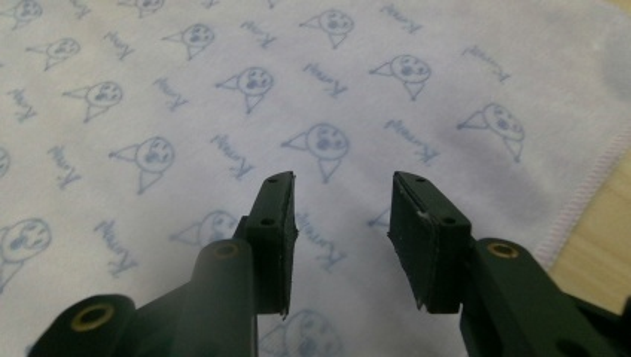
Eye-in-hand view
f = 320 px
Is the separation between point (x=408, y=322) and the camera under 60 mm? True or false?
false
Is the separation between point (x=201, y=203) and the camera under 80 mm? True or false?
false
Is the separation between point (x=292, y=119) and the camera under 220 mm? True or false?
true
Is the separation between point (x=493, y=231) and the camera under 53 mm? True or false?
false
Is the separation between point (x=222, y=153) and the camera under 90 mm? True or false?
false
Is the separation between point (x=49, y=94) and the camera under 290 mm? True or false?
true
